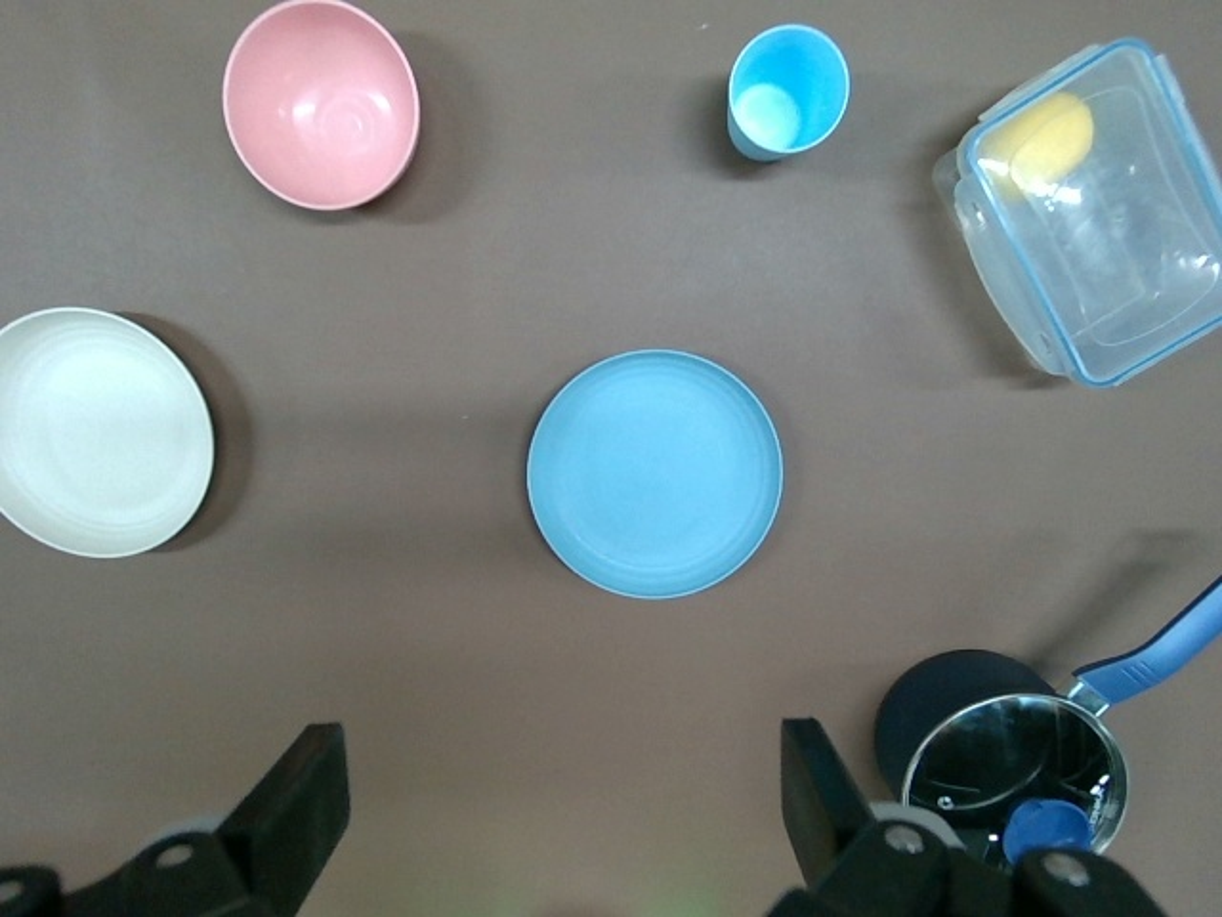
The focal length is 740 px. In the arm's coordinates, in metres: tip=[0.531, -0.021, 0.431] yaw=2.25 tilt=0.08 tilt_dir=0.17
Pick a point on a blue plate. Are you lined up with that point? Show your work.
Blue plate: pixel (655, 449)
Where the gripper would land: (618, 433)
Error right in the image ≈ 0.029 m
Error up in the image ≈ -0.013 m
Image right, in the arm's axes = (cos(yaw), sin(yaw)) = (cos(2.25), sin(2.25)) = (-0.628, 0.778)
Image up, in the arm's axes = (-sin(yaw), cos(yaw)) = (-0.778, -0.628)
Move = error right * image right + error up * image up = 0.029 * (-0.628, 0.778) + (-0.013) * (-0.778, -0.628) = (-0.008, 0.031) m
New position = tip + move = (0.531, -0.021) + (-0.008, 0.031) = (0.523, 0.010) m
Length of the move = sqrt((-0.008)^2 + 0.031^2) = 0.032 m
Lined up (within 0.02 m)? 0.032 >= 0.02, so no
